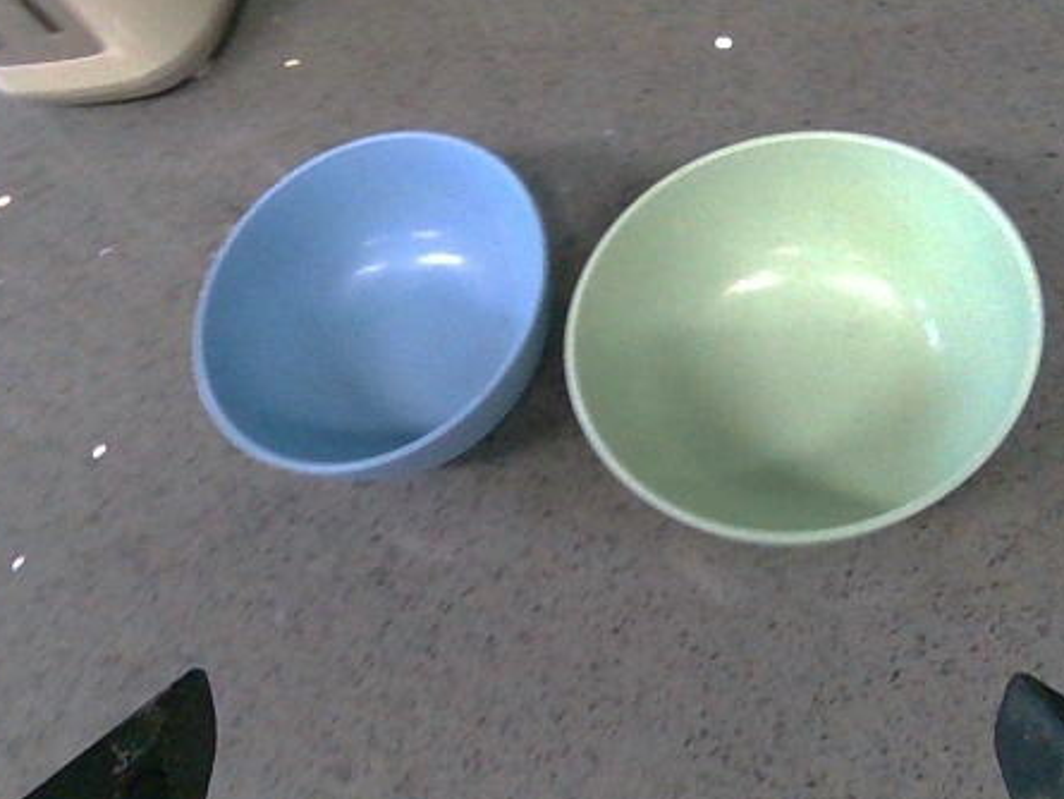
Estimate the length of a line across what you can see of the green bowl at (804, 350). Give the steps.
Actual size: about 13.1 cm
Edges: (567, 338), (1041, 338)
Apparent size = 1041 - 567 = 474 px
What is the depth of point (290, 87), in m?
0.456
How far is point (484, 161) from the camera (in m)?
0.331
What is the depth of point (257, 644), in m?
0.362
